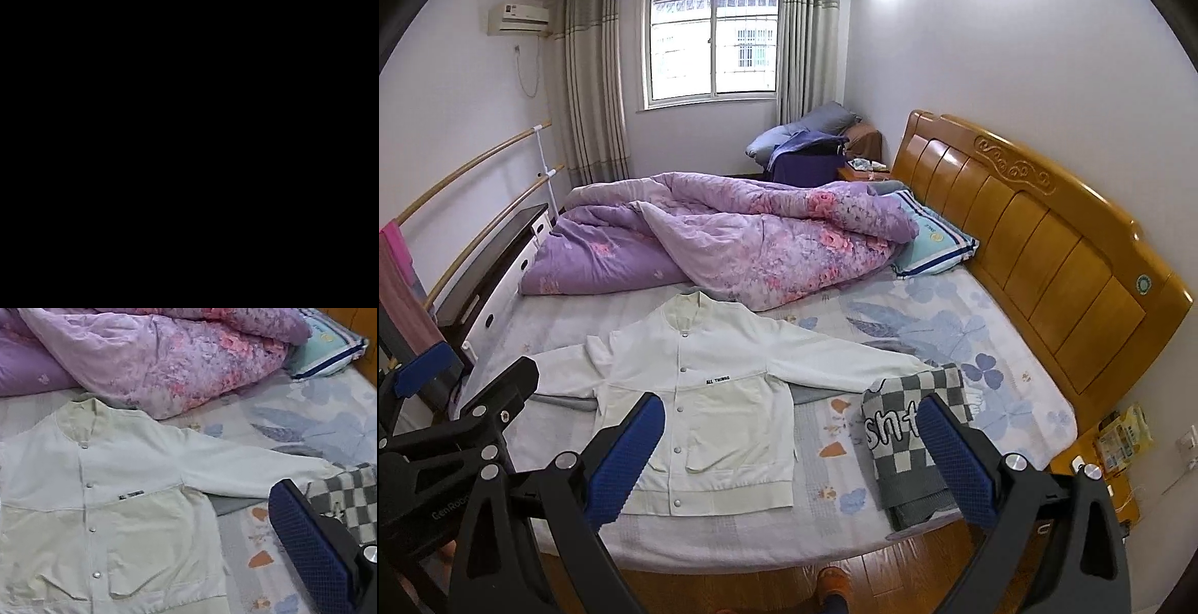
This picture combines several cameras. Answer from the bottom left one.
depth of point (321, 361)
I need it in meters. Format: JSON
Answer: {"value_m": 1.260}
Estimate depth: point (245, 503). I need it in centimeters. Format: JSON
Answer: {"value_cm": 85.0}
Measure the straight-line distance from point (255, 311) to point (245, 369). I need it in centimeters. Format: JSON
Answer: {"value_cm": 20.6}
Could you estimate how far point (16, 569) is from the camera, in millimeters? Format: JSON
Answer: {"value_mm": 614}
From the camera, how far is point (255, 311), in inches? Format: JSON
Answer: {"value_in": 41.6}
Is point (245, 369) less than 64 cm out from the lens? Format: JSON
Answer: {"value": false}
